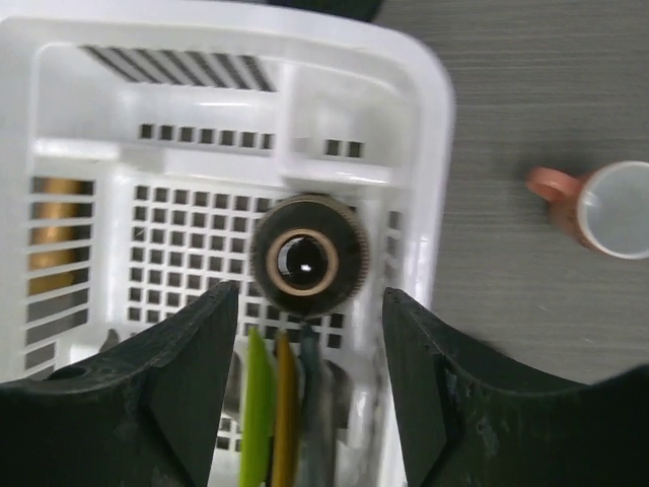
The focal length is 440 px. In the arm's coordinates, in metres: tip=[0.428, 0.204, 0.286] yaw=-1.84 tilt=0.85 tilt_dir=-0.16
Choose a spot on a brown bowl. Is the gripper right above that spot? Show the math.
Brown bowl: at (308, 244)
Spot straight below the gripper: (343, 257)
Offset right in the image: about -0.027 m
Offset up in the image: about 0.010 m
Image right, in the arm's axes = (cos(yaw), sin(yaw)) = (cos(-1.84), sin(-1.84)) = (-0.266, -0.964)
Image up, in the arm's axes = (-sin(yaw), cos(yaw)) = (0.964, -0.266)
Move = offset right * image right + offset up * image up = -0.027 * (-0.266, -0.964) + 0.010 * (0.964, -0.266) = (0.017, 0.023) m
New position = tip + move = (0.428, 0.204) + (0.017, 0.023) = (0.445, 0.227) m
Length of the move = sqrt(0.017^2 + 0.023^2) = 0.029 m
Lined up (within 0.02 m)? 0.029 >= 0.02, so no
